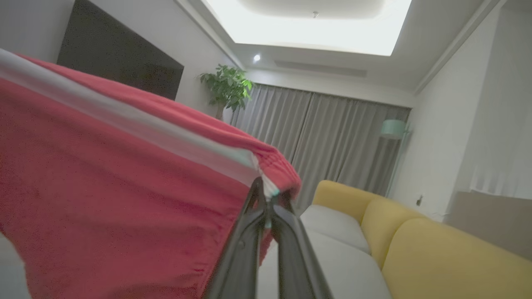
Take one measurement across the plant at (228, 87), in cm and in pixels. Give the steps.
True size ≈ 62.0 cm
Opposite edges: (212, 95), (247, 79)
Size in pixels = √((247 - 212)² + (95 - 79)²) = 38 px
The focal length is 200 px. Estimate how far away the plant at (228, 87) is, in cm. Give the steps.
Distance = focal length × true size / size in pixels = 200 × 62.0 / 38 = 326.3 cm
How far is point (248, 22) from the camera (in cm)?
271.4
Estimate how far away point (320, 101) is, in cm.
362.3
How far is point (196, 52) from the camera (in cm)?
290.4
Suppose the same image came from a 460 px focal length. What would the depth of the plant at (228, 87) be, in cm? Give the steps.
Distance = focal length × true size / size in pixels = 460 × 62.0 / 38 = 750.5 cm
